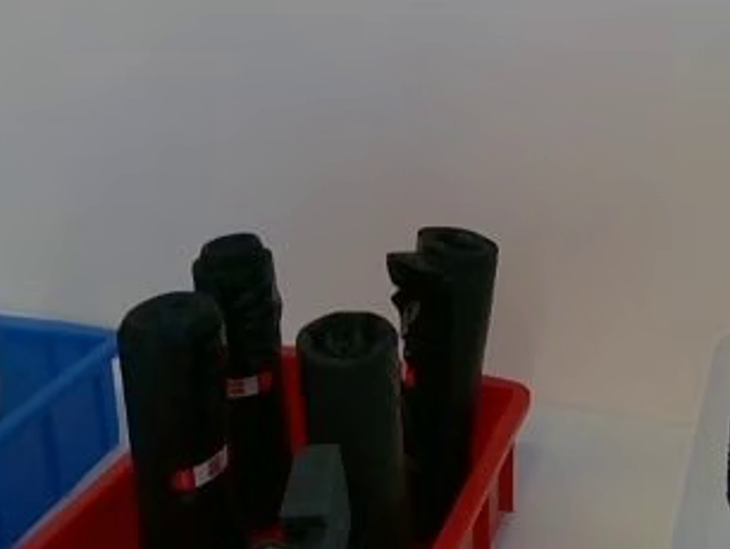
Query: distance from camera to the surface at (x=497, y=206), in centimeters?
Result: 60.9 cm
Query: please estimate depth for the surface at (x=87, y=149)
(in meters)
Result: 0.734 m
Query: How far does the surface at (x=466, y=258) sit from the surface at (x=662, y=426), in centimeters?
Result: 23.0 cm
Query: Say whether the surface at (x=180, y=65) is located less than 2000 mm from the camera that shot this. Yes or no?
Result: Yes
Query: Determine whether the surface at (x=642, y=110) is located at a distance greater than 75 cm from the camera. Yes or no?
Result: No
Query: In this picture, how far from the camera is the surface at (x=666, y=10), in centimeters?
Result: 50.9 cm
